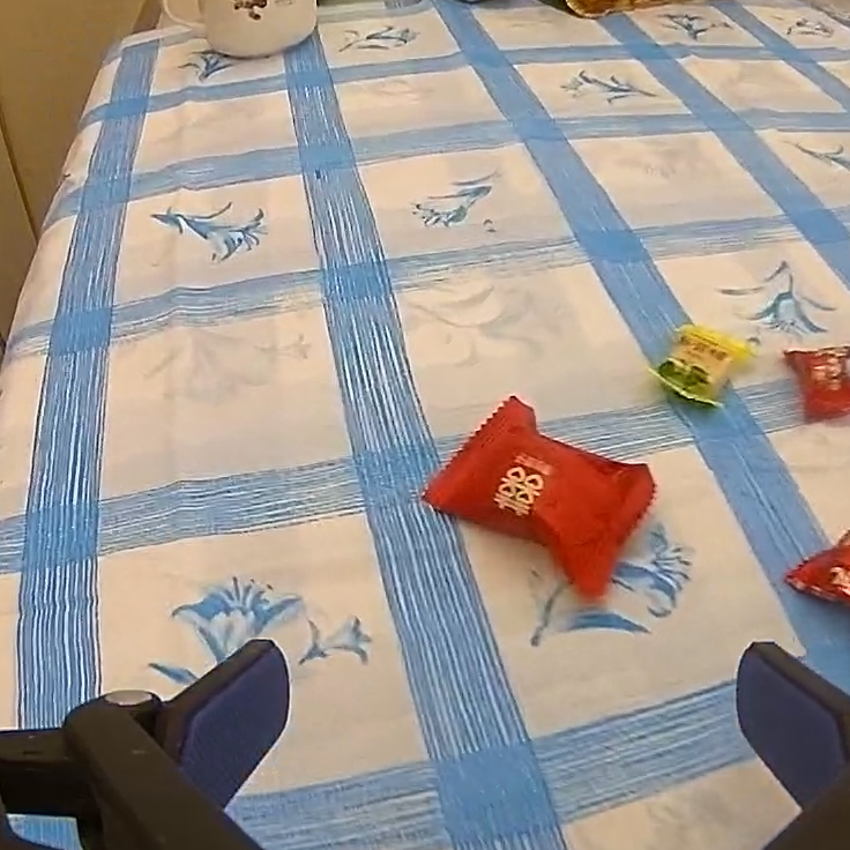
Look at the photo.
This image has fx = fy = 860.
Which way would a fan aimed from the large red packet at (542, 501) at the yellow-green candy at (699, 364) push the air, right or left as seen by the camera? right
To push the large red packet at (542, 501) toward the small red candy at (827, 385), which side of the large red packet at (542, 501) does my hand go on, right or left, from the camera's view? left
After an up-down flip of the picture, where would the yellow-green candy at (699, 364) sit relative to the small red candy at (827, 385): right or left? left
